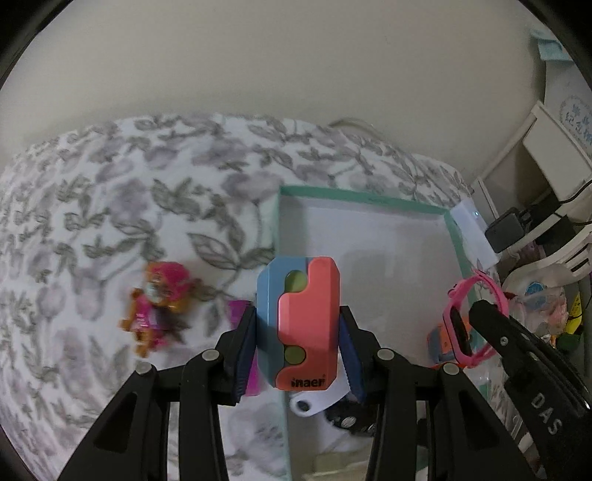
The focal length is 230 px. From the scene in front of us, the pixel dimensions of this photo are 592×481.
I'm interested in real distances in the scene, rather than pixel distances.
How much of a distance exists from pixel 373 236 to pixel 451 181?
0.876 ft

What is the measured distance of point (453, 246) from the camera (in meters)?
0.246

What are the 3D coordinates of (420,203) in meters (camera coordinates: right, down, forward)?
(0.158, -0.063, 0.250)

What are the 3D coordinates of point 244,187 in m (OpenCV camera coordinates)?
(-0.058, -0.075, 0.245)

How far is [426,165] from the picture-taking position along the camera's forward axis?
34.7 cm

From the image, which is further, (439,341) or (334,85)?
(334,85)

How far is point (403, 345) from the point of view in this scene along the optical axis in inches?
7.68

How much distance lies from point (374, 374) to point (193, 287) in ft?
0.557

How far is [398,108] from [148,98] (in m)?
0.453

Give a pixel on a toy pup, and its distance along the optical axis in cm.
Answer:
(157, 307), 15.4 cm

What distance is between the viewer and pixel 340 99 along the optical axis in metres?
0.313

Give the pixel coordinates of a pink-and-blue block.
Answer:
[303, 326]

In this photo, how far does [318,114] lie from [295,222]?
242 millimetres

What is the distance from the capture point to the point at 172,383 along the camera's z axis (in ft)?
0.212

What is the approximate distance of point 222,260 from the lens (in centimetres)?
20.5

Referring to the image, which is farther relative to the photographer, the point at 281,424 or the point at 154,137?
the point at 154,137

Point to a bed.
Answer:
[111,207]

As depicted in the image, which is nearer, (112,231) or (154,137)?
(112,231)

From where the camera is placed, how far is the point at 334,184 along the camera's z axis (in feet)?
0.889

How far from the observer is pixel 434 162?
0.357 m
